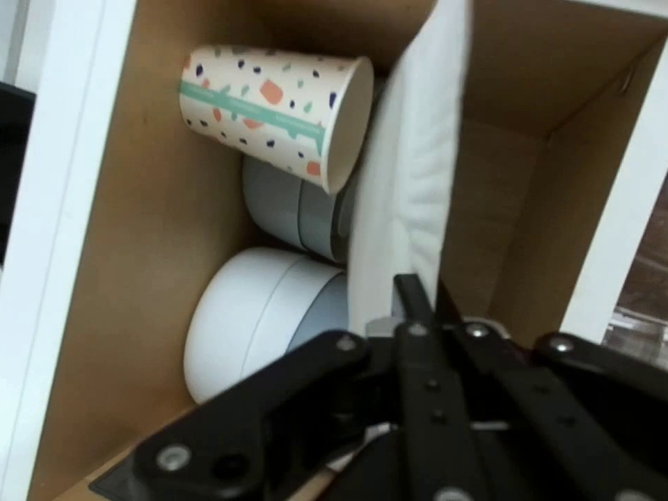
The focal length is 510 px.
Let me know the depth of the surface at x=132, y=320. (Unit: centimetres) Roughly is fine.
36
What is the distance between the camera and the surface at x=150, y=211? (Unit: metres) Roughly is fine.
0.34
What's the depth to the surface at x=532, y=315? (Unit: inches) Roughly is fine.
13
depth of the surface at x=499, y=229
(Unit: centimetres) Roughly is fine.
55
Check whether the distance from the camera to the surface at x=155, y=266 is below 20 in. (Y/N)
Y
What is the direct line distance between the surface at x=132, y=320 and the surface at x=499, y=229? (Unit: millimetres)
377
